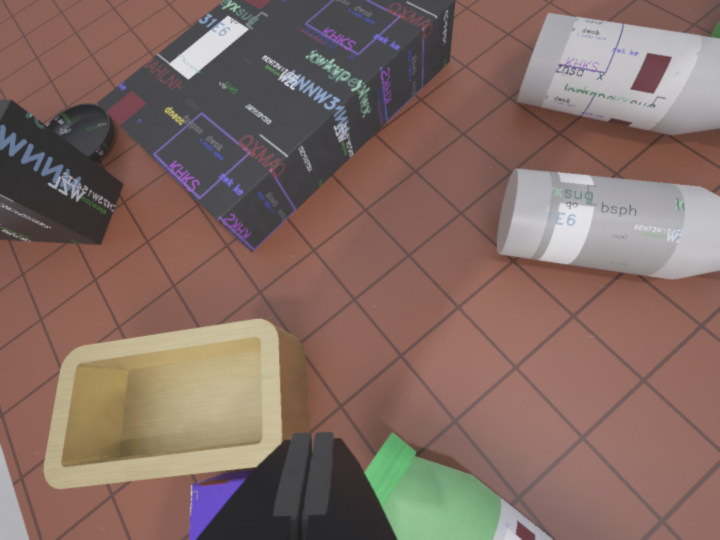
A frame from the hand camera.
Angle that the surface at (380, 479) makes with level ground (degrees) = 2
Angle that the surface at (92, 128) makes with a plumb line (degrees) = 90
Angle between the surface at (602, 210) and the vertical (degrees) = 75
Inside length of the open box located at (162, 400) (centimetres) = 9.3
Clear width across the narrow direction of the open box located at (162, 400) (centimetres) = 4.5
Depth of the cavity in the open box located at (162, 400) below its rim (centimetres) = 3.4
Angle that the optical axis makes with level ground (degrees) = 68
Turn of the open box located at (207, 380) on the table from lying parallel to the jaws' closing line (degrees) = 5
